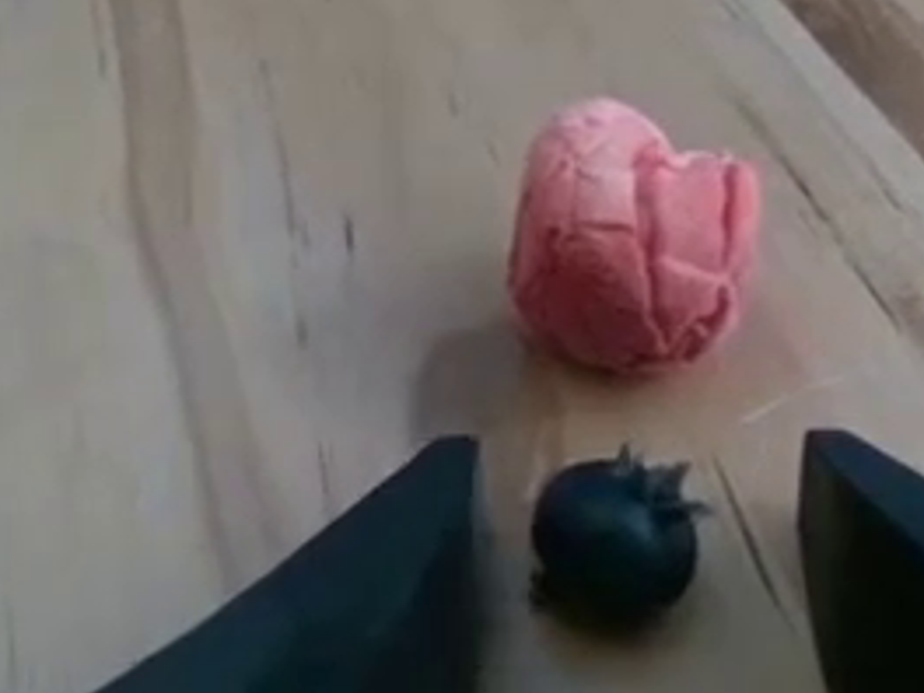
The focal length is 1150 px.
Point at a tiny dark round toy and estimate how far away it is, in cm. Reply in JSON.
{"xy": [614, 537], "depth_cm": 10.3}
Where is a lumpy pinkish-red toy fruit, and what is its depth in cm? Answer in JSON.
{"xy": [631, 232], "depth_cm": 11.4}
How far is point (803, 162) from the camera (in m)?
0.15
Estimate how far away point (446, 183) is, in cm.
15.2
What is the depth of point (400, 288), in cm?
13.9
